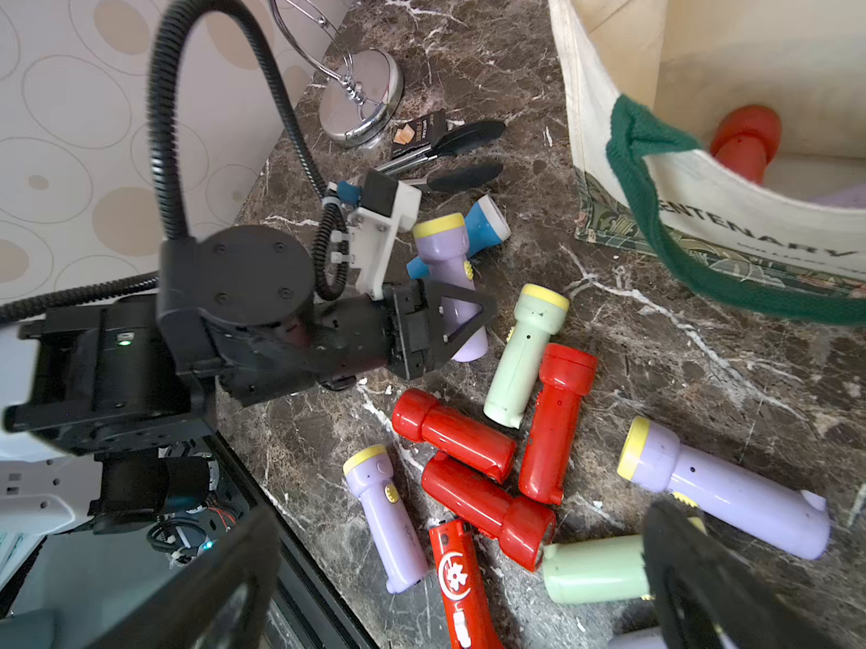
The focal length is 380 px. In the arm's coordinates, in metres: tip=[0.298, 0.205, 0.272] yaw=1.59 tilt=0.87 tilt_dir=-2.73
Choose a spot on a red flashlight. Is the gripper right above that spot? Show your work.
Red flashlight: at (746, 143)
Going straight down, the gripper lands at: (588, 471)
Gap right in the image ≈ 0.144 m
Gap up in the image ≈ 0.225 m
Image right, in the arm's axes = (cos(yaw), sin(yaw)) = (cos(1.59), sin(1.59)) = (-0.019, 1.000)
Image up, in the arm's axes = (-sin(yaw), cos(yaw)) = (-1.000, -0.019)
Move = gap right × image right + gap up × image up = 0.144 × (-0.019, 1.000) + 0.225 × (-1.000, -0.019) = (-0.228, 0.140) m
Target = tip + move = (0.298, 0.205) + (-0.228, 0.140) = (0.070, 0.345) m
Distance to move = √((-0.228)² + 0.140²) = 0.268 m
Lined up (within 0.02 m)? 0.268 ≥ 0.02, so no
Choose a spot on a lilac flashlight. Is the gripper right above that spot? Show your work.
Lilac flashlight: at (445, 257)
Going straight down, the gripper lands at: (588, 471)
Gap right in the image ≈ -0.103 m
Gap up in the image ≈ 0.175 m
Image right, in the arm's axes = (cos(yaw), sin(yaw)) = (cos(1.59), sin(1.59)) = (-0.019, 1.000)
Image up, in the arm's axes = (-sin(yaw), cos(yaw)) = (-1.000, -0.019)
Move = gap right × image right + gap up × image up = -0.103 × (-0.019, 1.000) + 0.175 × (-1.000, -0.019) = (-0.173, -0.106) m
Target = tip + move = (0.298, 0.205) + (-0.173, -0.106) = (0.125, 0.099) m
Distance to move = √((-0.173)² + (-0.106)²) = 0.203 m
Lined up (within 0.02 m)? 0.203 ≥ 0.02, so no
